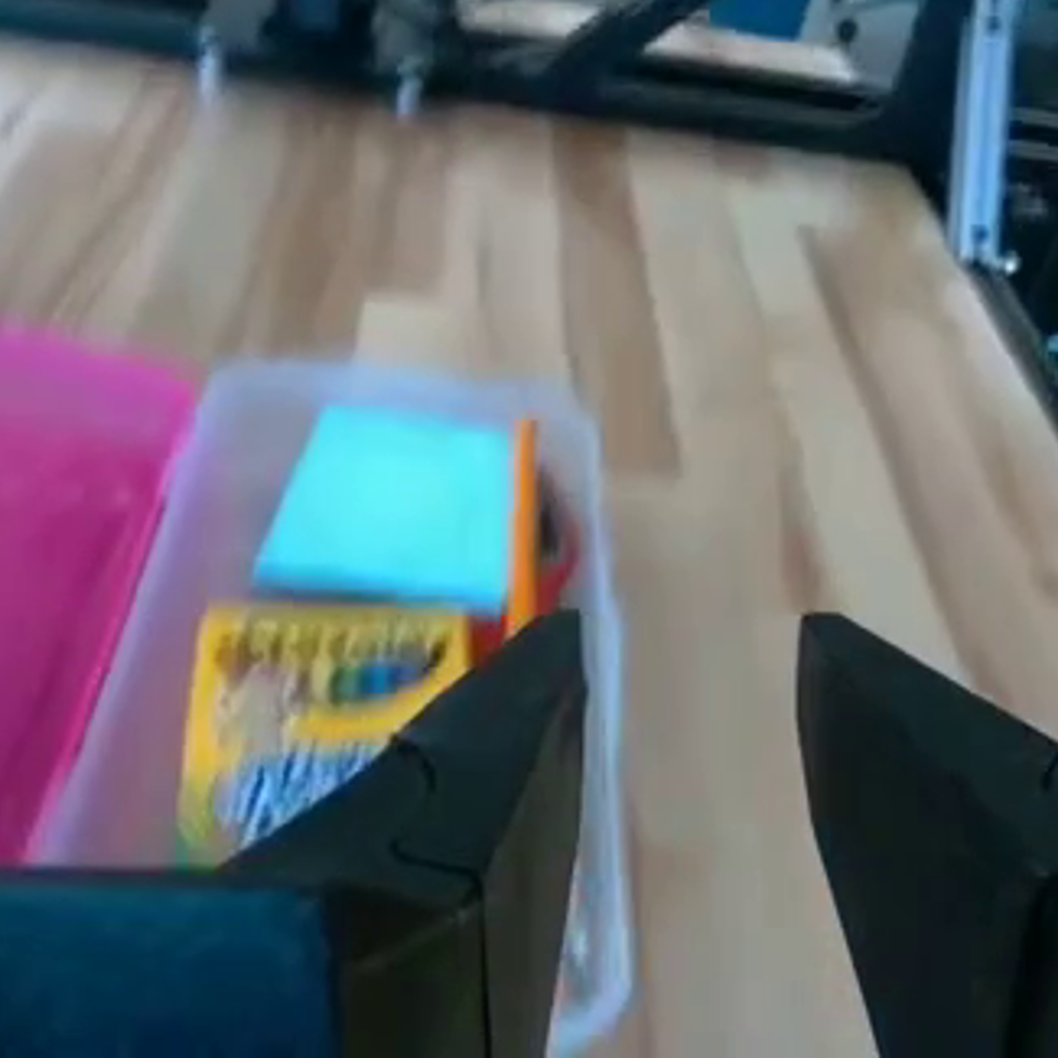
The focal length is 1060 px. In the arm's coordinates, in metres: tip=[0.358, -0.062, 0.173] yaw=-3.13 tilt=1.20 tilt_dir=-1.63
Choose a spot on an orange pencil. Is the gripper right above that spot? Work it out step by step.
Orange pencil: at (529, 522)
Where the gripper would land: below the image
Gap right in the image ≈ -0.013 m
Gap up in the image ≈ 0.171 m
Image right, in the arm's axes = (cos(yaw), sin(yaw)) = (cos(-3.13), sin(-3.13)) = (-1.000, -0.012)
Image up, in the arm's axes = (-sin(yaw), cos(yaw)) = (0.012, -1.000)
Move = gap right * image right + gap up * image up = -0.013 * (-1.000, -0.012) + 0.171 * (0.012, -1.000) = (0.015, -0.171) m
Target = tip + move = (0.358, -0.062) + (0.015, -0.171) = (0.373, -0.233) m
Length of the move = sqrt(0.015^2 + (-0.171)^2) = 0.172 m
Lined up (within 0.02 m)? 0.172 >= 0.02, so no
